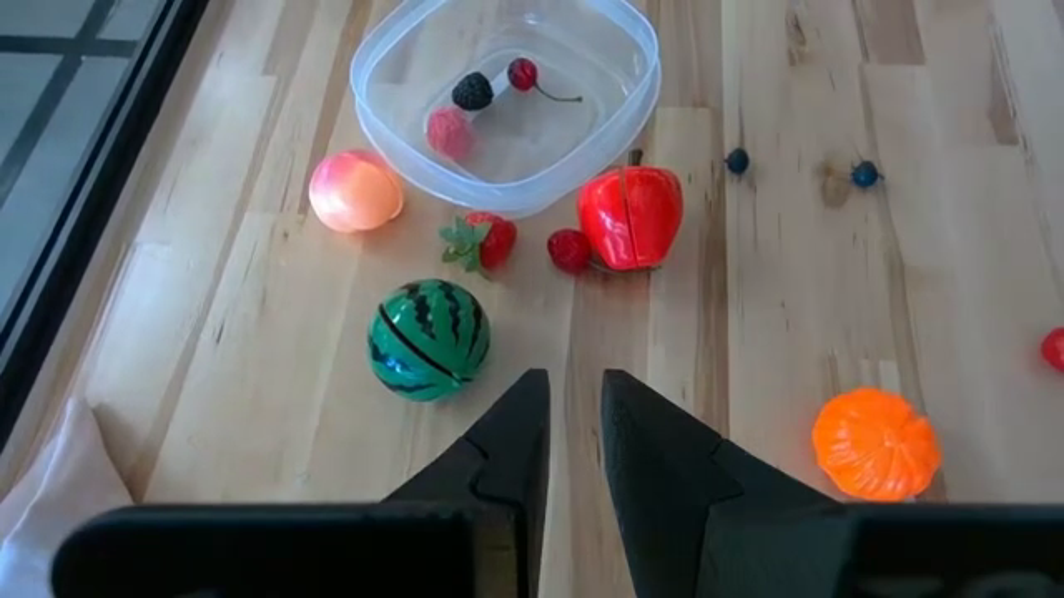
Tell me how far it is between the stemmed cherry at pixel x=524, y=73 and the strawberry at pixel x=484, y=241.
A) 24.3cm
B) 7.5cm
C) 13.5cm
C
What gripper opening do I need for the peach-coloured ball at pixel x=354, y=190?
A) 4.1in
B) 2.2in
B
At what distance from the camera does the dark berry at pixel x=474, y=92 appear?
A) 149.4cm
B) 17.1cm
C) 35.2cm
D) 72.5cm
C
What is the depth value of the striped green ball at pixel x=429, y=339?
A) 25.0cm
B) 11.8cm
A
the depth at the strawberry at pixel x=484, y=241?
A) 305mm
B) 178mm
A
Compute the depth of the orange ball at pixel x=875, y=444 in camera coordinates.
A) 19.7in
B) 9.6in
B
